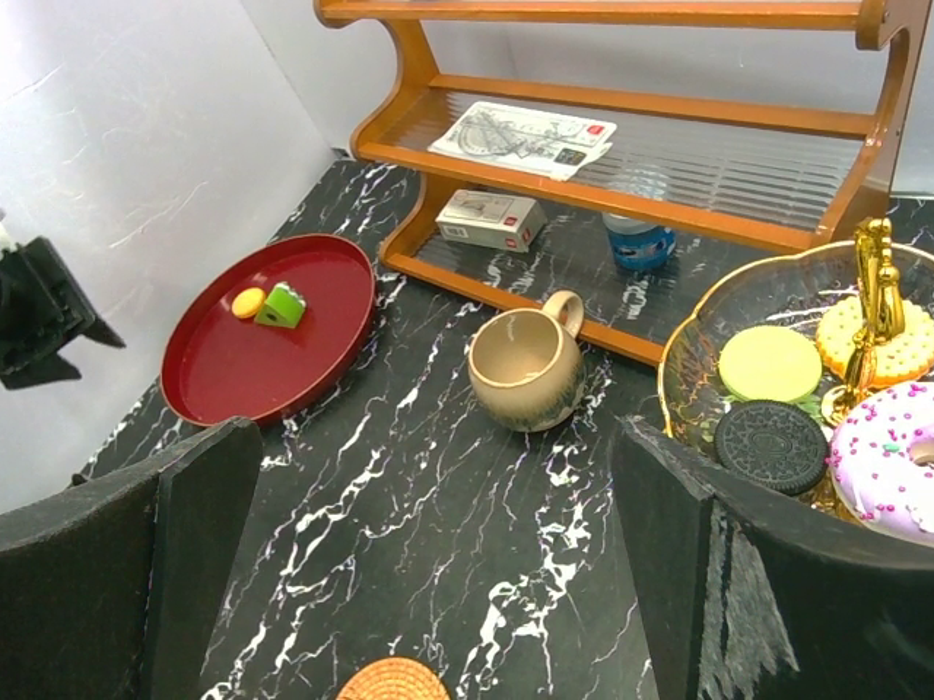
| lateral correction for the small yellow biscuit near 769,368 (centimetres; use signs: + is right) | 15.2 |
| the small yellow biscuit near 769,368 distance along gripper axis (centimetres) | 10.0 |
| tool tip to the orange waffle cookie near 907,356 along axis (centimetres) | 9.0 |
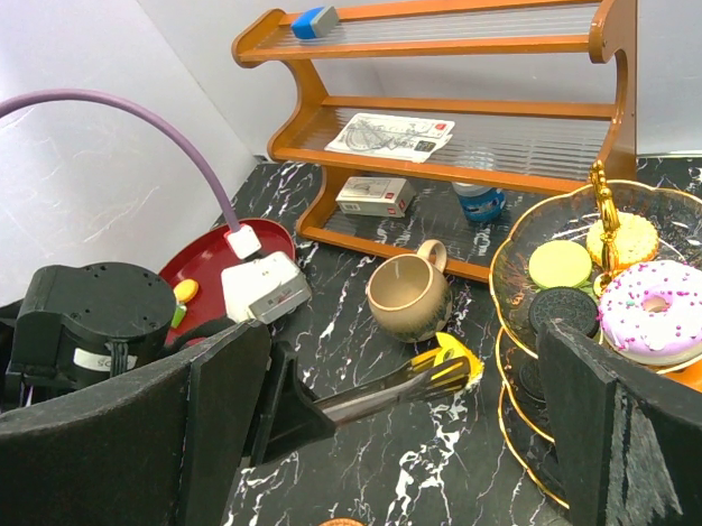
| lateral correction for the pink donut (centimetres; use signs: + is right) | 15.0 |
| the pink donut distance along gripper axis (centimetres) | 8.9 |
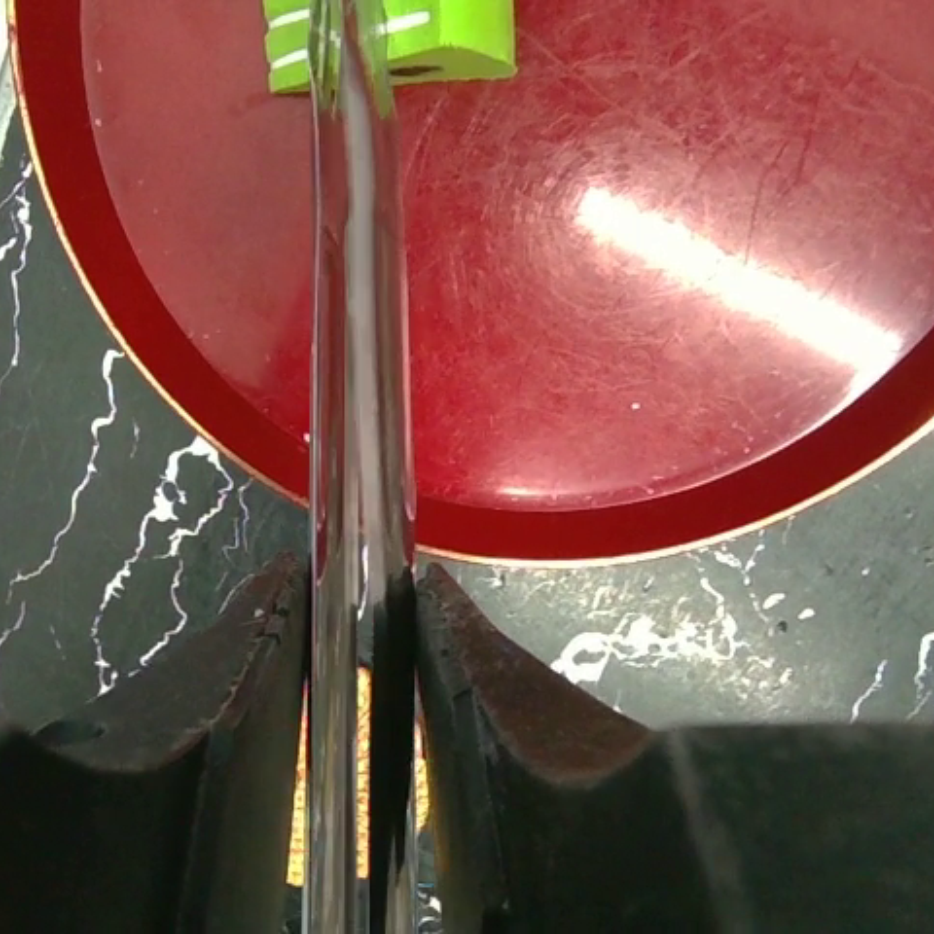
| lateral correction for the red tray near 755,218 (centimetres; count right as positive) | 11.4 |
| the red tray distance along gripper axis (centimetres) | 13.1 |
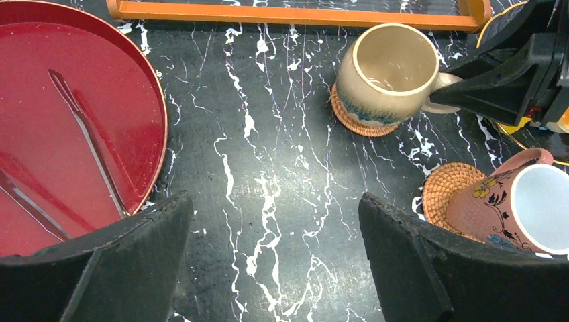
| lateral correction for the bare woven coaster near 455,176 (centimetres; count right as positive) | 22.8 |
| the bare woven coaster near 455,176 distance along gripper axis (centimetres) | 14.3 |
